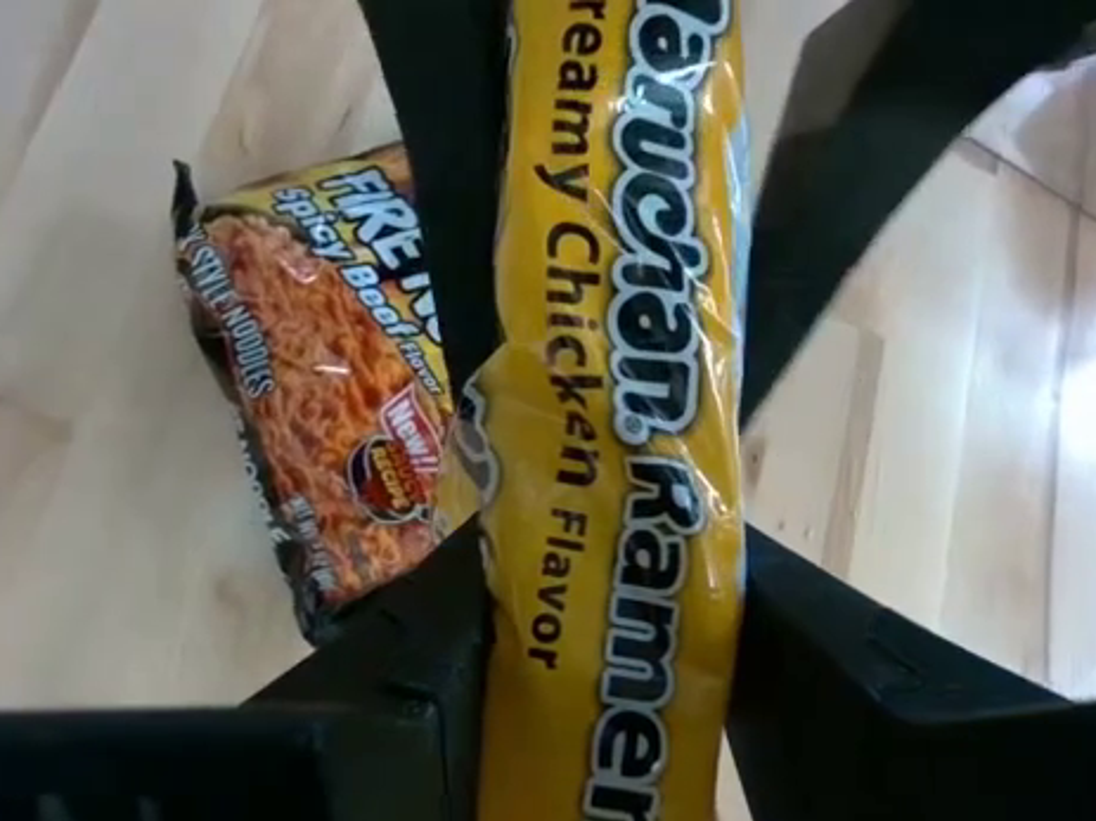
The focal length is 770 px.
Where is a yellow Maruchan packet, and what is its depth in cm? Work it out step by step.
Location: (595, 448)
Endpoints: (459, 423), (738, 428)
Span in pixels = √((738 − 459)² + (428 − 423)²) = 279 px
True span ≈ 3.0 cm
Depth = focal length × true span ÷ span in pixels = 770 × 3.0 ÷ 279 = 8.3 cm
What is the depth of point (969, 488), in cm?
31.0
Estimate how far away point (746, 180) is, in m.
0.086
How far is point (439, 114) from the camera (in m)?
0.098
